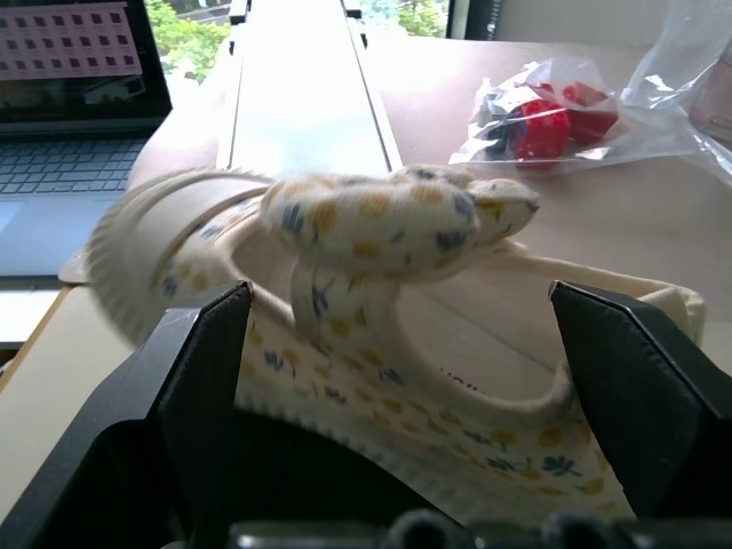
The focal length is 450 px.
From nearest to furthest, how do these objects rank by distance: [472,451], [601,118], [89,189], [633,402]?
[633,402] < [472,451] < [601,118] < [89,189]

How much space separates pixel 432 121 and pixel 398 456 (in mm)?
337

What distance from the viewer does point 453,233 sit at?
0.276ft

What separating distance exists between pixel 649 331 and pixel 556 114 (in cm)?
29.8

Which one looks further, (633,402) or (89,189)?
(89,189)

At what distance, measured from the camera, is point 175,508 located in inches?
2.59

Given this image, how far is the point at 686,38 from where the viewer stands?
0.418 meters

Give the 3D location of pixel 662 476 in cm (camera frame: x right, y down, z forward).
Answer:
(4.6, 3.1, 6.8)

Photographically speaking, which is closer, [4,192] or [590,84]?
[590,84]

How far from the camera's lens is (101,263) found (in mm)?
148

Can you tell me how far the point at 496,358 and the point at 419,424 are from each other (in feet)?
0.090

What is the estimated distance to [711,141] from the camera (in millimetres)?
370

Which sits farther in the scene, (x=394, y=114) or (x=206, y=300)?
(x=394, y=114)

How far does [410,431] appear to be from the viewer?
10.8 centimetres

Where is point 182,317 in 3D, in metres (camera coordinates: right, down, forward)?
(-0.031, 0.007, 0.077)

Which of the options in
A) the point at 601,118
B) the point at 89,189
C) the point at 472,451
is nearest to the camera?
the point at 472,451

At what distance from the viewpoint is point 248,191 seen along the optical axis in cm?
14.9

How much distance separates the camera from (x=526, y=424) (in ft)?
0.310

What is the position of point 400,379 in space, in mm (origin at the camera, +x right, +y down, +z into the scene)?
(8, 23, 102)

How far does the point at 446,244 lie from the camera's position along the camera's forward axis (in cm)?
8.5

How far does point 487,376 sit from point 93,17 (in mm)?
556

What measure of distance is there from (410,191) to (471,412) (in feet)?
0.163
